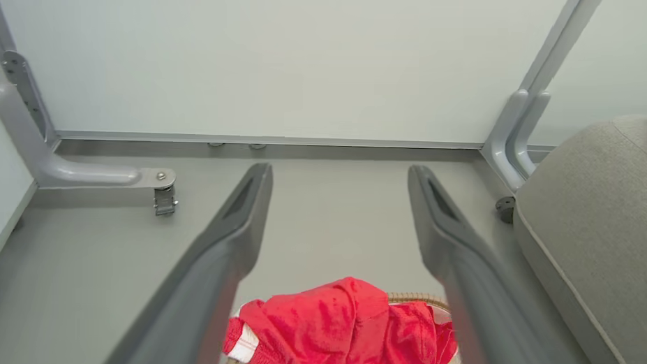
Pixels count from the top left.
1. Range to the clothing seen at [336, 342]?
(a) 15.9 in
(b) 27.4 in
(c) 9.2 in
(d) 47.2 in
(a) 15.9 in
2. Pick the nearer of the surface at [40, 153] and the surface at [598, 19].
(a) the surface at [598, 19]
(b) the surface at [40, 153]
(b) the surface at [40, 153]
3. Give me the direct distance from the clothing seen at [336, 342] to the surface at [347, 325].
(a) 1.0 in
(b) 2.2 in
(a) 1.0 in
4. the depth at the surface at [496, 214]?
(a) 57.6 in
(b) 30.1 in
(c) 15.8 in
(b) 30.1 in
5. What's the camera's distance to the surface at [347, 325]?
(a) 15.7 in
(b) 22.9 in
(a) 15.7 in
